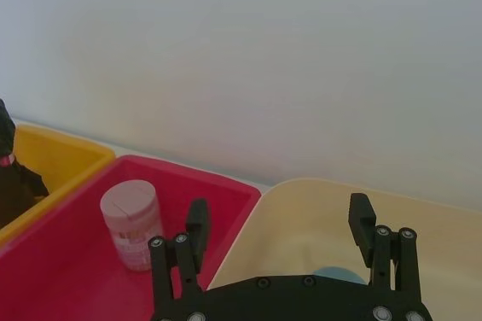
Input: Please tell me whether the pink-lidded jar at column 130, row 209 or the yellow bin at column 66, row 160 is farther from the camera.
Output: The yellow bin lies farther out.
